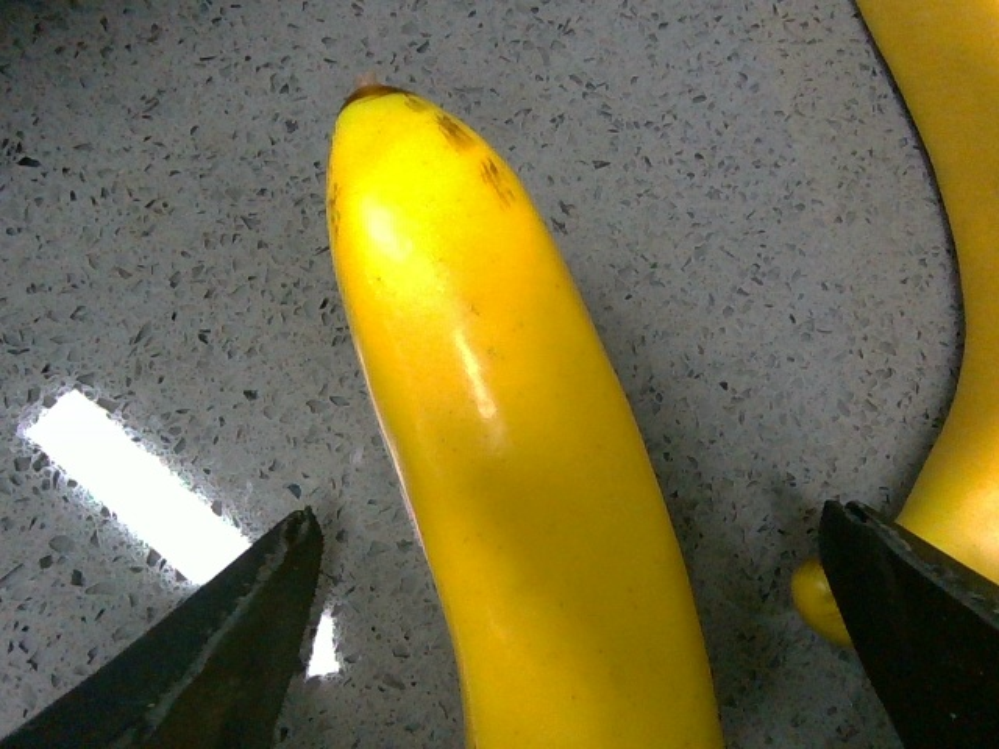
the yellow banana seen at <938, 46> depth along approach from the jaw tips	77 mm.
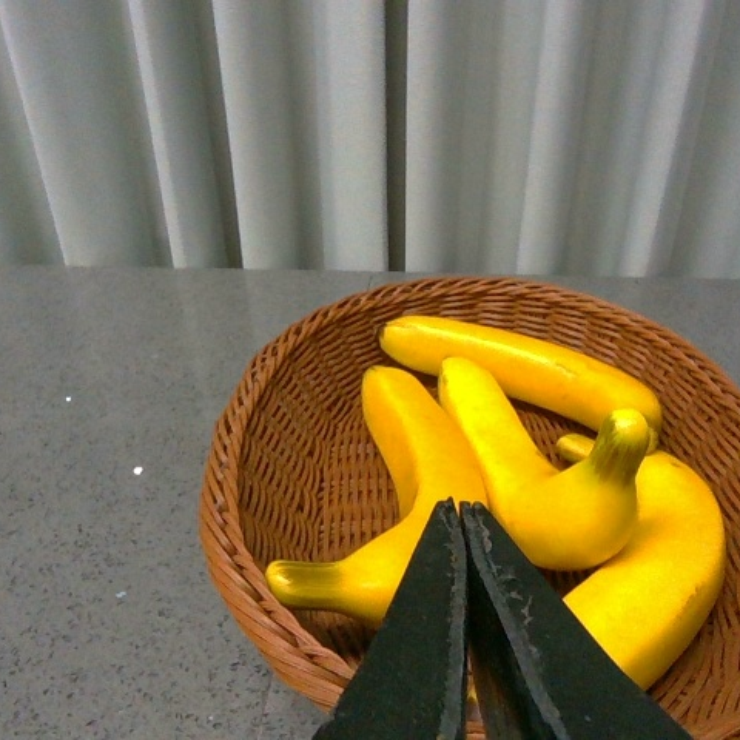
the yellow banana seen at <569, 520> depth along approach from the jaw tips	90 mm.
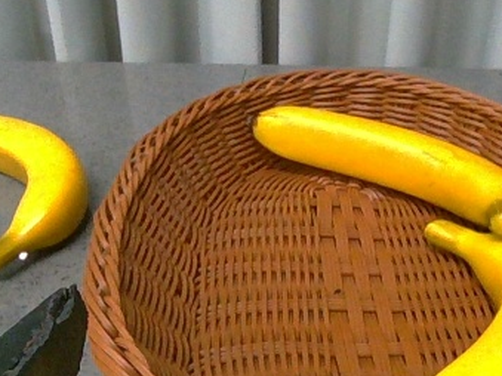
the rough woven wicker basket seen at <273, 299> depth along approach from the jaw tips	154 mm.
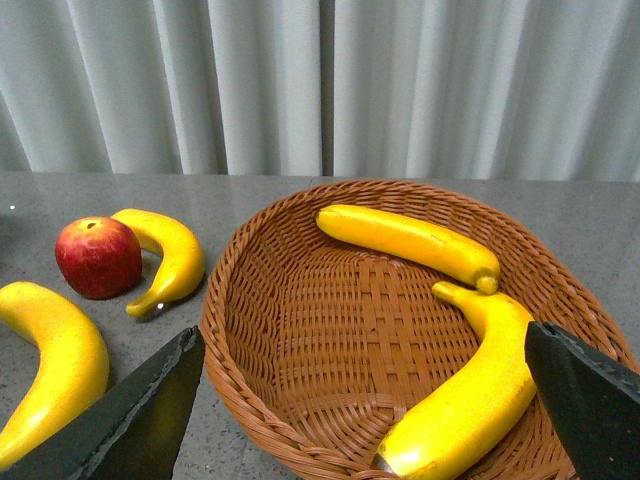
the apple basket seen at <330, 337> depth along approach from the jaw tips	152 mm.
